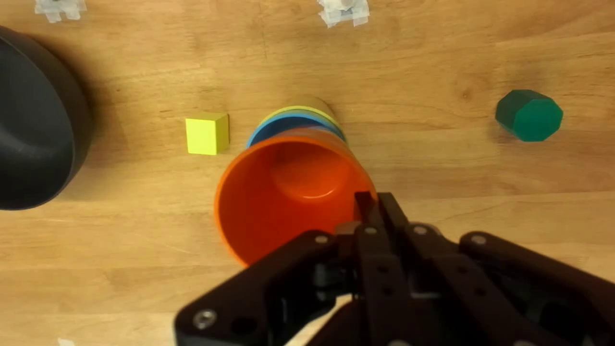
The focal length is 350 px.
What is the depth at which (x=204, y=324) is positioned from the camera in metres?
0.083

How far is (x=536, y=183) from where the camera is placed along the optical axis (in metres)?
0.359

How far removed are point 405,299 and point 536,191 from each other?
13.75 inches

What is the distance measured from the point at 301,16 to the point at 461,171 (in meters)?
0.216

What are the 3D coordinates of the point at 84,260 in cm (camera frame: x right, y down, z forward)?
(-27.9, 10.7, 43.9)

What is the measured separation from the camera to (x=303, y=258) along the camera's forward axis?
4.29 inches

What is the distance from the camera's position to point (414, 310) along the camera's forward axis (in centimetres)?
8.0

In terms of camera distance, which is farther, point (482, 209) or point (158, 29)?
point (482, 209)

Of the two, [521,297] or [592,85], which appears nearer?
[521,297]

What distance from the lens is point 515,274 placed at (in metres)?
0.107

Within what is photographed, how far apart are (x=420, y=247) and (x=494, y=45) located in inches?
10.41

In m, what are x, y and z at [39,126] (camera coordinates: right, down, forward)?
(-0.277, -0.050, 0.362)

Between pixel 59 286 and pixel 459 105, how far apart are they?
529 mm

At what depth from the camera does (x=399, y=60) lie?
1.039 feet

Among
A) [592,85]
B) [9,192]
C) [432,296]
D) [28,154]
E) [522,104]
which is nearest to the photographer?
[432,296]

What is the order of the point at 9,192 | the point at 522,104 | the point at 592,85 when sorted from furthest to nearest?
the point at 9,192, the point at 592,85, the point at 522,104

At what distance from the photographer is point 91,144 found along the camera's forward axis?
0.370 metres

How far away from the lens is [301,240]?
0.120 metres

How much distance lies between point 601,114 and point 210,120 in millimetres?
359

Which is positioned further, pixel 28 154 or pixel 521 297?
pixel 28 154

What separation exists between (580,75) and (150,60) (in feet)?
1.278

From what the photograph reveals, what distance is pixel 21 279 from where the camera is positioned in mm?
459

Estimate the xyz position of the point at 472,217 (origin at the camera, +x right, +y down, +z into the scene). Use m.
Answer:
(0.176, 0.046, 0.380)
